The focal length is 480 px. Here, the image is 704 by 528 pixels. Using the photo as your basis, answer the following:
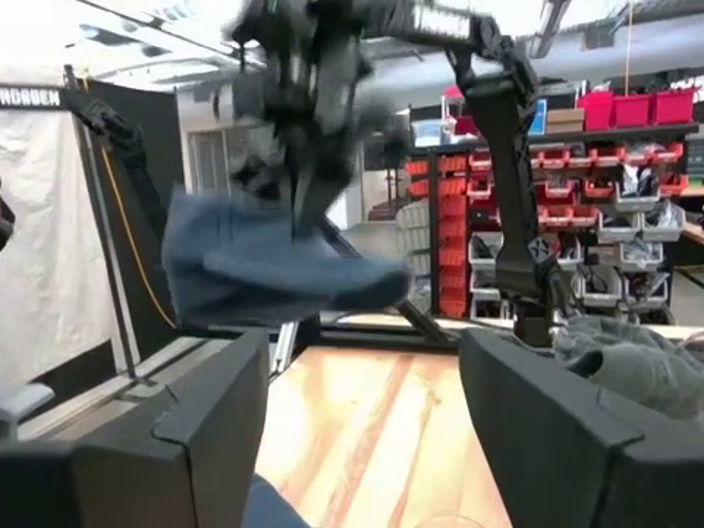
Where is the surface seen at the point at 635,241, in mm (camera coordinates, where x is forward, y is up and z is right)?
(1996, 92, 1150)

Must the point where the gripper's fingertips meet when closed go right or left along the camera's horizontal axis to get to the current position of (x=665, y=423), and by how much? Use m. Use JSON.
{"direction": "right", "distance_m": 0.040}

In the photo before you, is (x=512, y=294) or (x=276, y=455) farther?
(x=512, y=294)

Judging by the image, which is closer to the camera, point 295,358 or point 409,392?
point 409,392

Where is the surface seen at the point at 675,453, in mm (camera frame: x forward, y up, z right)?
(57, -22, 37)

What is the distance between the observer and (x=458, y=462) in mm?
478

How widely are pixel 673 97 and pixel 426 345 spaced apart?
5.893 ft

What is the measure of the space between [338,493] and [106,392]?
2.320m

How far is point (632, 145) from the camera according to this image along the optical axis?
1.992 metres

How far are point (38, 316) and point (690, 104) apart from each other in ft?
9.219

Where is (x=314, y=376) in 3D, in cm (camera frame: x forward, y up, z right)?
(69.2, -16.5, -5.6)

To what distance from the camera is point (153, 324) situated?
2636 mm

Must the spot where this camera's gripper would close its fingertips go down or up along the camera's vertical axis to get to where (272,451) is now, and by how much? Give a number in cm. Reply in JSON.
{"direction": "down", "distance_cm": 18.5}

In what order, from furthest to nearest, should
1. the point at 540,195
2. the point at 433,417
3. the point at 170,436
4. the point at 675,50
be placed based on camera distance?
1. the point at 675,50
2. the point at 540,195
3. the point at 433,417
4. the point at 170,436

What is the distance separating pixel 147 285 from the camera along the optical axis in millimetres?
2576

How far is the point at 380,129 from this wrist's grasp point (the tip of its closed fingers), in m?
0.279

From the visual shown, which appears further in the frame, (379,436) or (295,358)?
(295,358)

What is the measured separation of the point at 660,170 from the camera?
1.992 metres

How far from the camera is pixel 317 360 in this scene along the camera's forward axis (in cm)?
74.6

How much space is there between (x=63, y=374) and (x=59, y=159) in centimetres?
100.8

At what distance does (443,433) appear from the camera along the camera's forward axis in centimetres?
53.1

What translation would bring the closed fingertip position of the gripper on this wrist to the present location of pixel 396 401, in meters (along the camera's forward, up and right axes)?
(0.500, -0.157, 0.054)

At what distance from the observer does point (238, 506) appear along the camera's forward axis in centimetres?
8.0

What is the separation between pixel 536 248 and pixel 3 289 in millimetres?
2032

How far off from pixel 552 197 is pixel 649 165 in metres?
0.373

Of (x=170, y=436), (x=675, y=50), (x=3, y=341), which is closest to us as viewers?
(x=170, y=436)

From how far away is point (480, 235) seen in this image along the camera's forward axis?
7.897 ft
